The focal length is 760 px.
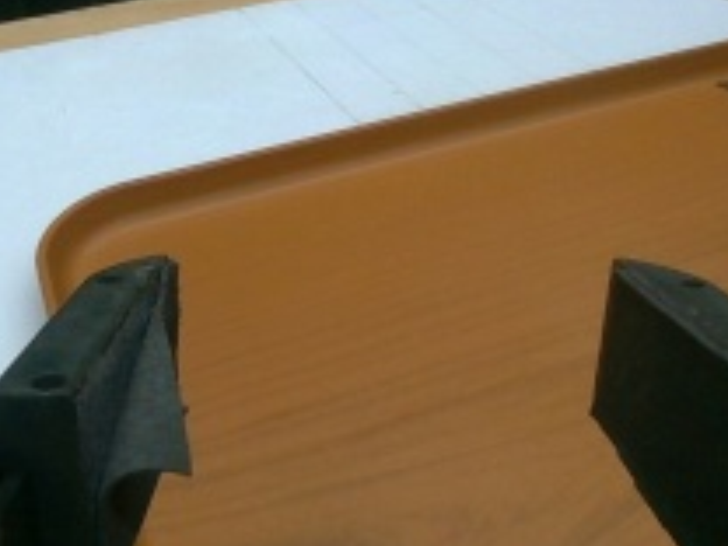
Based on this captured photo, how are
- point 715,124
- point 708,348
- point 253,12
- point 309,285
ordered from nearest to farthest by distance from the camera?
point 708,348, point 309,285, point 715,124, point 253,12

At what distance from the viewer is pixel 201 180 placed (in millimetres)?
258

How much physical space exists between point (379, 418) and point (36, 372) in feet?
0.42

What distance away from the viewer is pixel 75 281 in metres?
0.23

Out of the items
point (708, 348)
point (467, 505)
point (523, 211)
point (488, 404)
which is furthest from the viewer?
point (523, 211)

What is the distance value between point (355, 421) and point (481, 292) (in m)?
0.06

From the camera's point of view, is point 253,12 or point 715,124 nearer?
point 715,124

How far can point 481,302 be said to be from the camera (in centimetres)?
22.3

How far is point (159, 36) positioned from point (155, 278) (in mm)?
327

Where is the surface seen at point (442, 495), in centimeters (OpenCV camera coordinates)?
(1.7, 5.0, 17.2)

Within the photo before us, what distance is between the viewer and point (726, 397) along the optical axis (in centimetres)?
7.9

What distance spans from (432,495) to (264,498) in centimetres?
3.8

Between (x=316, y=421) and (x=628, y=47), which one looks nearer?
(x=316, y=421)

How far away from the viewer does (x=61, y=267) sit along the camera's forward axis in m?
0.23

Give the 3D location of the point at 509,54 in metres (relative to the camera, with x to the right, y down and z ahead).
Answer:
(0.068, -0.104, 0.365)

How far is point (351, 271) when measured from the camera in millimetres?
234

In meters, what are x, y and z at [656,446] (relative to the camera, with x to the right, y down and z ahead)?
(0.034, 0.020, 0.092)

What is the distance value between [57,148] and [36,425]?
25.9 centimetres

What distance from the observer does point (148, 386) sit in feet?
0.29

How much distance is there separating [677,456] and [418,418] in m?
0.11

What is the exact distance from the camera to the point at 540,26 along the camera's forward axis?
39.2 centimetres

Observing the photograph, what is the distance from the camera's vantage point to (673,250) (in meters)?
0.24

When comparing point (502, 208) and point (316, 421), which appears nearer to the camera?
point (316, 421)
